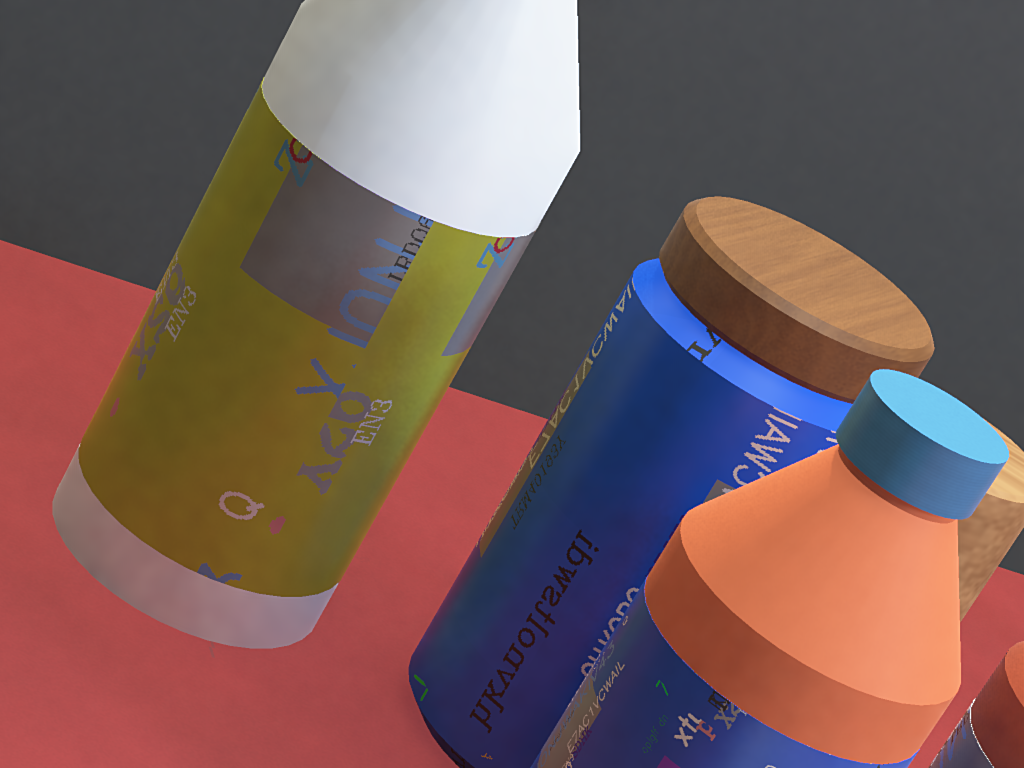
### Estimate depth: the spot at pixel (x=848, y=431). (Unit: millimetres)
520

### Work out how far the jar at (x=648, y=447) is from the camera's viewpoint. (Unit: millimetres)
587

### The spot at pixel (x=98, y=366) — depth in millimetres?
710

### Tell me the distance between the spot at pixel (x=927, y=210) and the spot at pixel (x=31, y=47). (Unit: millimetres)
385

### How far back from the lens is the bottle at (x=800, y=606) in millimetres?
511

